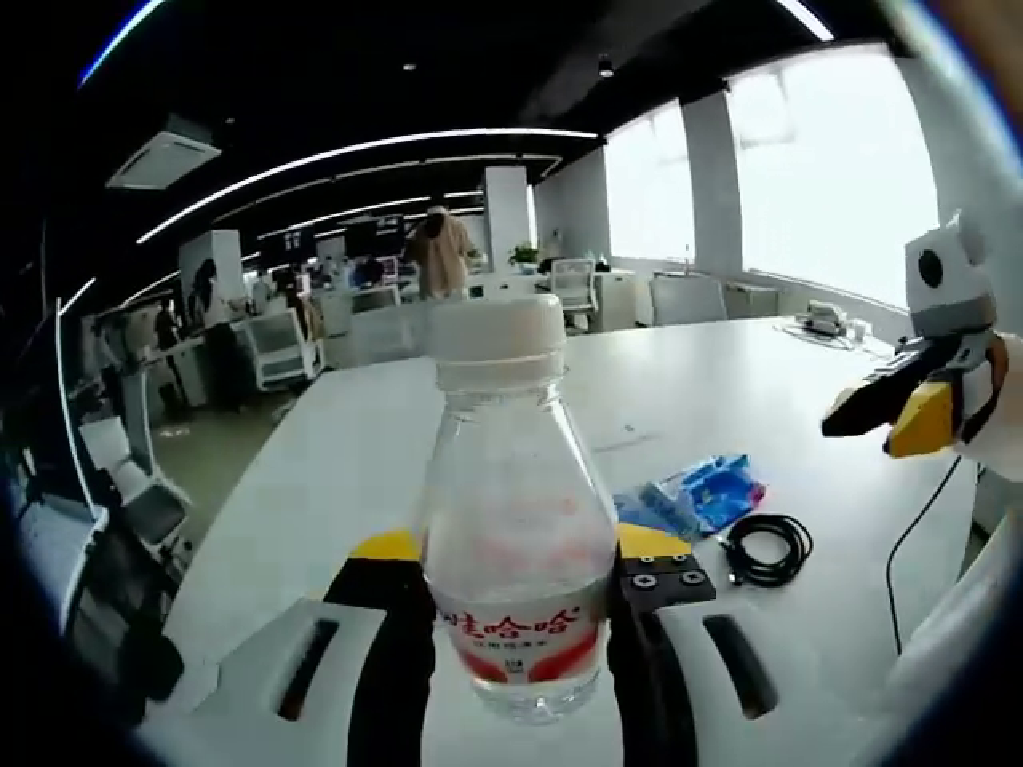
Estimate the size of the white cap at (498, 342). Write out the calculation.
Physical size ≈ 3.0 cm
Endpoints: (429, 348), (564, 338)
Size in the image = √((564 − 429)² + (348 − 338)²) = 135 px
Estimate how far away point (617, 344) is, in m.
0.982
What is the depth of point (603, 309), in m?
3.308
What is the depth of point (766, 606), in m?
0.203
